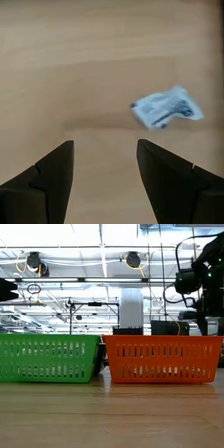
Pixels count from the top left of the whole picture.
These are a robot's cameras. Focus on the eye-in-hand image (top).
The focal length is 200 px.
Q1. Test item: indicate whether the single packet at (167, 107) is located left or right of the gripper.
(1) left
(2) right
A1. (2)

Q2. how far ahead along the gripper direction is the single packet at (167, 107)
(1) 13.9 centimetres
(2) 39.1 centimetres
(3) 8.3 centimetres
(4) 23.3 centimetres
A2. (3)

